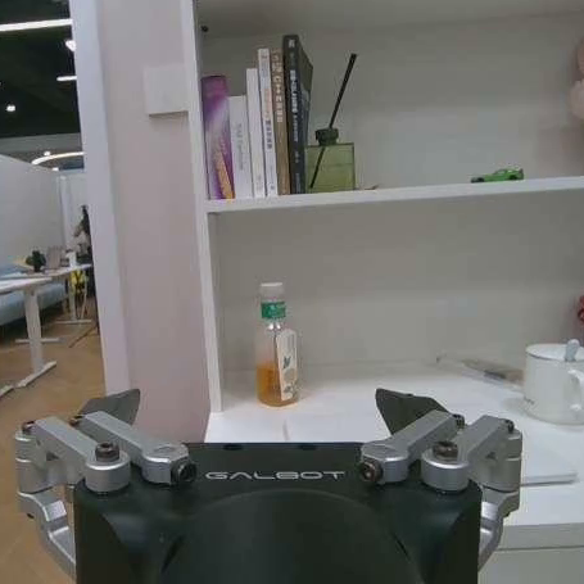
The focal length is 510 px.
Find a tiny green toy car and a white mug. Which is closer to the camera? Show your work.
Tiny green toy car: pixel (506, 173), depth ≈ 84.8 cm
White mug: pixel (557, 388), depth ≈ 69.2 cm
Comparison: 69.2 < 84.8
Answer: white mug
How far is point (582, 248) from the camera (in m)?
1.014
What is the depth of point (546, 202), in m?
1.000
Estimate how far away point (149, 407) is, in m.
1.089
